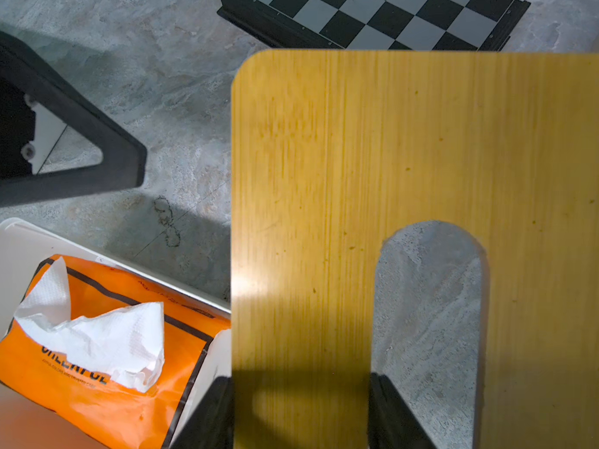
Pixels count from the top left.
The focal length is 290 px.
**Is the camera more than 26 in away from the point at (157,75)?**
no

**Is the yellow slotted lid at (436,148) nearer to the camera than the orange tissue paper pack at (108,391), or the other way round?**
the yellow slotted lid

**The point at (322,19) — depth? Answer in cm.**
30.9 cm

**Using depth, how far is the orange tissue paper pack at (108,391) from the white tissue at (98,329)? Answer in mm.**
39 mm

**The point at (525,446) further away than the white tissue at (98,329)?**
no

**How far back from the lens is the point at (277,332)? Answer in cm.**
7.9 cm

